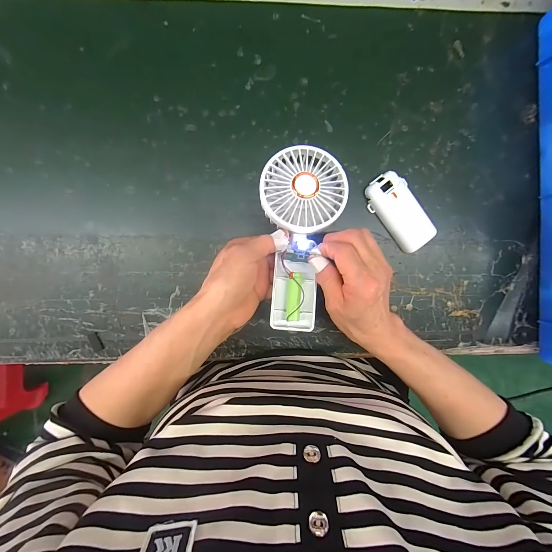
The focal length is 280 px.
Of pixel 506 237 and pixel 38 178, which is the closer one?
pixel 38 178

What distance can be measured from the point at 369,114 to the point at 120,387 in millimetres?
385

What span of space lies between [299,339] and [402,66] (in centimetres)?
33.4

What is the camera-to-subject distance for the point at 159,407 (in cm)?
28.0

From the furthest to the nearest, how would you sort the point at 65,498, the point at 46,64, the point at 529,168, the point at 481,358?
the point at 481,358 > the point at 529,168 > the point at 46,64 > the point at 65,498

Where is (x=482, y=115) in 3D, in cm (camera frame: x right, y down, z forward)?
(24.2, -18.7, 32.7)

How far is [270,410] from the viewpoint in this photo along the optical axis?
0.22m

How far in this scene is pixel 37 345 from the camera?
322mm

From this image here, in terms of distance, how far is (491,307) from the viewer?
346 millimetres

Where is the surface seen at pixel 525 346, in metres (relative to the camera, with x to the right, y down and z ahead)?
(0.315, 0.089, 0.353)

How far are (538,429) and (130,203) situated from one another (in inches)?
18.34

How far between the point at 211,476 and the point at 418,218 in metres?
0.32

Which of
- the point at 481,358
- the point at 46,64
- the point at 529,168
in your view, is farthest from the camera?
the point at 481,358

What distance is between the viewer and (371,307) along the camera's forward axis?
0.25m

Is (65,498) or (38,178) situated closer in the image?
(65,498)

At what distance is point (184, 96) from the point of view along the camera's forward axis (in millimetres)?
304

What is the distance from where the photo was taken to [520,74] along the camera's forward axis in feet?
1.07

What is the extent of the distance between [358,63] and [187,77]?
19.0 centimetres

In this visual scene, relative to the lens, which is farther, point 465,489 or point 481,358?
point 481,358

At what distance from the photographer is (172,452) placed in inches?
7.68

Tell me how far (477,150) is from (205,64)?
0.33m

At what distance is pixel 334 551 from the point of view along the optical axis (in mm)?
155

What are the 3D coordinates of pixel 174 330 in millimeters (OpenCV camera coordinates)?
(-90, 49, 248)
